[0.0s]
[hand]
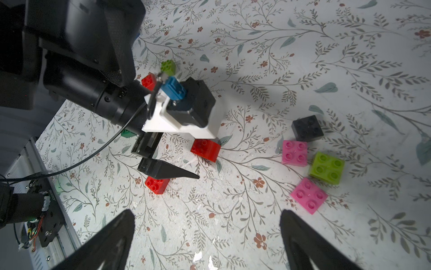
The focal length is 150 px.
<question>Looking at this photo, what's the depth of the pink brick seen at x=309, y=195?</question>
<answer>~199 mm.</answer>
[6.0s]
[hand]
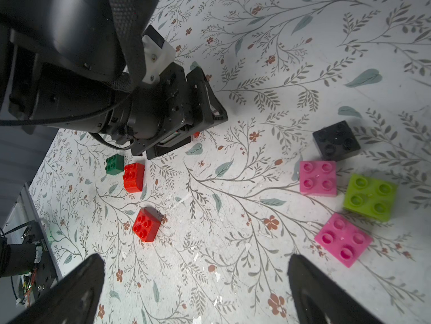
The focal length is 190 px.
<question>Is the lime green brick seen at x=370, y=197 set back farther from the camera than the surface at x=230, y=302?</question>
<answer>No.</answer>
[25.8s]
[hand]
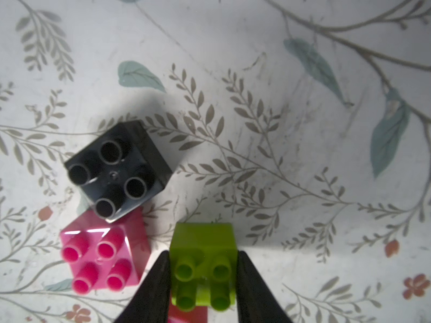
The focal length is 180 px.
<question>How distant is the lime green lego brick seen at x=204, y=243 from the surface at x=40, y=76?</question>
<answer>~108 mm.</answer>
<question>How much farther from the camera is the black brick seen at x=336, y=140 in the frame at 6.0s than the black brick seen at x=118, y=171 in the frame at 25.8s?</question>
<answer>134 mm.</answer>
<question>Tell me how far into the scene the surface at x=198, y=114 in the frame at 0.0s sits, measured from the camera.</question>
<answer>~137 mm.</answer>
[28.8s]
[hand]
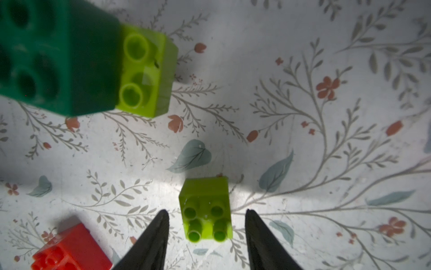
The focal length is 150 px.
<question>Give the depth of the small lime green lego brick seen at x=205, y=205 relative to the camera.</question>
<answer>~91 mm.</answer>
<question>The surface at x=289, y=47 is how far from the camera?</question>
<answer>~87 mm.</answer>
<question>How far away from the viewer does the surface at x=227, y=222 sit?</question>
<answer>~92 mm.</answer>
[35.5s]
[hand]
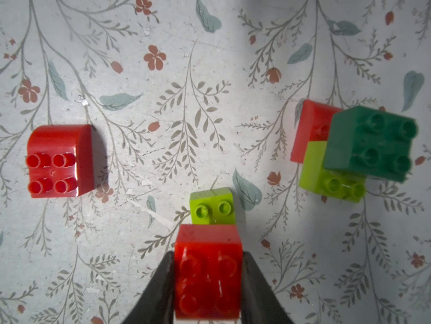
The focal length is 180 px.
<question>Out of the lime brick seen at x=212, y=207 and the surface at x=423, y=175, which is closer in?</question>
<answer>The lime brick seen at x=212, y=207.</answer>
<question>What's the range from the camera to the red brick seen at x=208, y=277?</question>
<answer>~87 mm.</answer>
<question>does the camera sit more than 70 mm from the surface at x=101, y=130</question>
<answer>Yes.</answer>
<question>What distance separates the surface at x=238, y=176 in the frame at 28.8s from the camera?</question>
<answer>~107 mm.</answer>
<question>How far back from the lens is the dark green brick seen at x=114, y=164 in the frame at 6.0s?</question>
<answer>~366 mm.</answer>
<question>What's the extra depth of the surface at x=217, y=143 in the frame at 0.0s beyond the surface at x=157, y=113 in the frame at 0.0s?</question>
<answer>~113 mm.</answer>
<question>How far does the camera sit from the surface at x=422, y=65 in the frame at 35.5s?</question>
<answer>~155 mm.</answer>
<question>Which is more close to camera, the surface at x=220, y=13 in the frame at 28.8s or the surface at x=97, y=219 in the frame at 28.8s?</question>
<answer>The surface at x=220, y=13 in the frame at 28.8s.</answer>
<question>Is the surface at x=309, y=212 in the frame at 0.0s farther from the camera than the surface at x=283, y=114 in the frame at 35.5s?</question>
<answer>Yes.</answer>
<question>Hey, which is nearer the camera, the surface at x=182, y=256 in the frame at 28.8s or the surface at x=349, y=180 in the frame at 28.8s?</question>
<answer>The surface at x=349, y=180 in the frame at 28.8s.</answer>
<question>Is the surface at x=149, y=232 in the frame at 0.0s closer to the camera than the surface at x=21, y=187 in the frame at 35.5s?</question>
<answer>No.</answer>
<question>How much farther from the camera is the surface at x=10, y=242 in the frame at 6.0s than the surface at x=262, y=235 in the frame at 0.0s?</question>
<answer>280 mm.</answer>
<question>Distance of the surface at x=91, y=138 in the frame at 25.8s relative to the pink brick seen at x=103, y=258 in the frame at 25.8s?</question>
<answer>~54 mm.</answer>
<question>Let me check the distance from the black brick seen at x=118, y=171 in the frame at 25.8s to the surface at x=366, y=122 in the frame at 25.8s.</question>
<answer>~117 mm.</answer>
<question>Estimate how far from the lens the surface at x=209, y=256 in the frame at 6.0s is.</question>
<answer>~253 mm.</answer>
